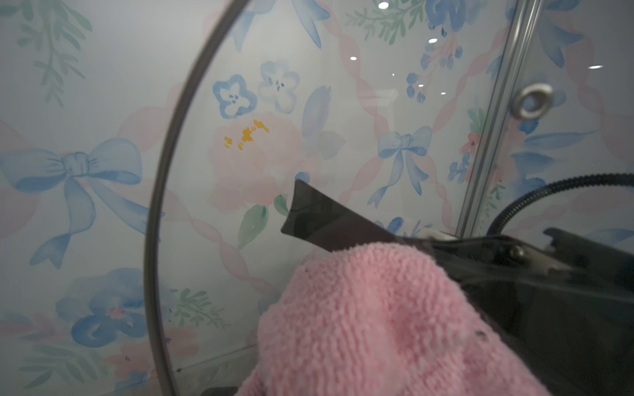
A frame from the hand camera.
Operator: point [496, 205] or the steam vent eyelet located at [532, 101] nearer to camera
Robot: steam vent eyelet located at [532, 101]
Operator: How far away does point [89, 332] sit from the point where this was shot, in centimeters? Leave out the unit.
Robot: 36.4
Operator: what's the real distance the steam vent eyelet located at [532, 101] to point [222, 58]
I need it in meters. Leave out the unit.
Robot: 0.652
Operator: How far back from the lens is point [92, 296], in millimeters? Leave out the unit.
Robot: 350
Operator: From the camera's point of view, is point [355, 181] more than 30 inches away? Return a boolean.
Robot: false
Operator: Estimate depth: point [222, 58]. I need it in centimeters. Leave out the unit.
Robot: 32.6
